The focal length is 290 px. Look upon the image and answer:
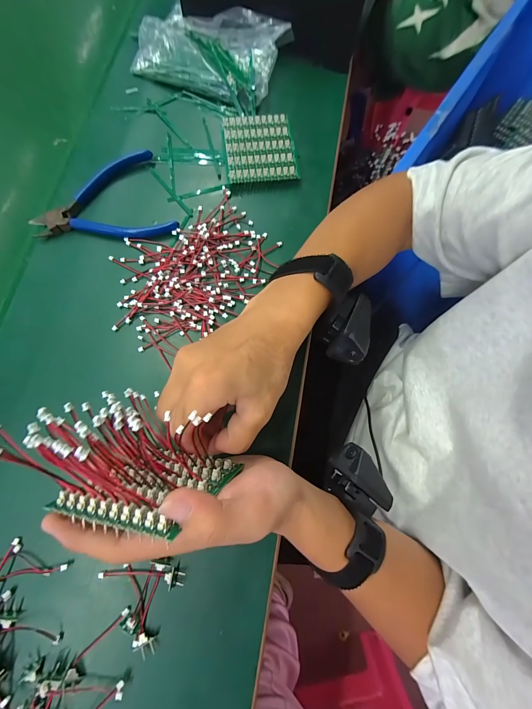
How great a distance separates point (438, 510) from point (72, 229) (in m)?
0.474

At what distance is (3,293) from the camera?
1.019 ft

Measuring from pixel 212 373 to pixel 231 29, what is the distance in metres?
0.471

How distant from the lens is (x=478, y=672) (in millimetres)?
183

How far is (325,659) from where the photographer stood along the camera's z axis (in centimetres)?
75.7

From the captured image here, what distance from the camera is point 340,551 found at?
20.8 centimetres

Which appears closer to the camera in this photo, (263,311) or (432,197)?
(263,311)

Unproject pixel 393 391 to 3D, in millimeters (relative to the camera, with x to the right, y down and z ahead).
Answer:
(169, 49, 389)

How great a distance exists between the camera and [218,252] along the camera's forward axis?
12.20 inches

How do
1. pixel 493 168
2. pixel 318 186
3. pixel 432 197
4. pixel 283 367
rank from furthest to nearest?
pixel 318 186, pixel 432 197, pixel 493 168, pixel 283 367

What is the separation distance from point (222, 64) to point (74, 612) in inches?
22.83

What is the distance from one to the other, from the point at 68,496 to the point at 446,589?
28.3cm

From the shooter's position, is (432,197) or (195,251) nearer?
(432,197)

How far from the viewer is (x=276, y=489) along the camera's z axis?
17.0cm

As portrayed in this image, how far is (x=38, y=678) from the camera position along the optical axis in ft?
0.711

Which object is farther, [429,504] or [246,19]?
[246,19]

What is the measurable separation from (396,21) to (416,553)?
106.9 centimetres

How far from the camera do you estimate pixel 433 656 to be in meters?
0.201

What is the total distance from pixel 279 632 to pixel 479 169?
0.757 metres

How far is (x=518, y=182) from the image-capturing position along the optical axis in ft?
0.716

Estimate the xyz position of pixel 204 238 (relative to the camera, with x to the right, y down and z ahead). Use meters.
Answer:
(-0.064, -0.121, 0.306)

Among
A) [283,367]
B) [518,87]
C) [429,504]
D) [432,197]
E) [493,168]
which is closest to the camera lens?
[283,367]

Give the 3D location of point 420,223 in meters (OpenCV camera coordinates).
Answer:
(0.143, -0.122, 0.271)
